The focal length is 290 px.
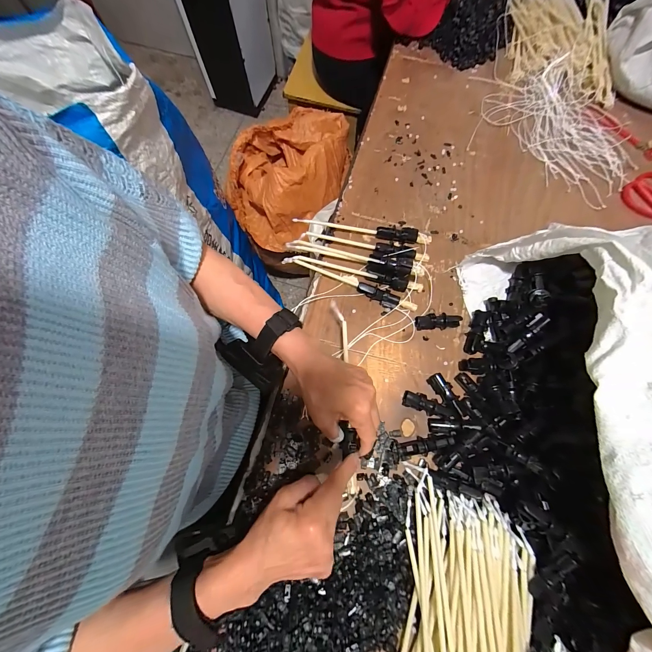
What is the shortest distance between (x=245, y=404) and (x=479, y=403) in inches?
12.54

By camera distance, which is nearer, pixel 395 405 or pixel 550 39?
pixel 395 405

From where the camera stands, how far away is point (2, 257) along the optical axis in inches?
5.47

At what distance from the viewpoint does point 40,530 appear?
149 millimetres

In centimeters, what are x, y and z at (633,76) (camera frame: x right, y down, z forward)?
(56.3, -45.8, 52.7)

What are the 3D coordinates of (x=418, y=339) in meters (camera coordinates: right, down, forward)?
(0.142, 0.020, 0.442)

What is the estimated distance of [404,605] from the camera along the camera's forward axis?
1.128ft

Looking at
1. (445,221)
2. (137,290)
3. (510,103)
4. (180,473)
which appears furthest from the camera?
(510,103)

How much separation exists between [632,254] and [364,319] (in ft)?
0.985

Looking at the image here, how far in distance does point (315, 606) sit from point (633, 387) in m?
0.396

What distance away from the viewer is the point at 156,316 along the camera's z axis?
0.206 metres

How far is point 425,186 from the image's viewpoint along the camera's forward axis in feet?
1.679

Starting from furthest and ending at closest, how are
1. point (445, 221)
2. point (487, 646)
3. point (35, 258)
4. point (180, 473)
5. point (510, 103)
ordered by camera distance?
point (510, 103) > point (445, 221) > point (487, 646) > point (180, 473) > point (35, 258)

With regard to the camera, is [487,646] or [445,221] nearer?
[487,646]

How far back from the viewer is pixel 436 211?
50.0 cm

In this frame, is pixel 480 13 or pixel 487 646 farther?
pixel 480 13

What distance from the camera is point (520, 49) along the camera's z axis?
0.595 metres

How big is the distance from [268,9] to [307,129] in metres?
0.824

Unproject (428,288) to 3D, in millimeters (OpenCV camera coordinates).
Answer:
(166, -60, 465)

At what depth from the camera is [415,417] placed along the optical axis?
1.346 feet

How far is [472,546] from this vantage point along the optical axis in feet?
1.093

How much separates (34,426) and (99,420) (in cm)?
2.9

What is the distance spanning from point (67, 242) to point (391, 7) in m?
0.709
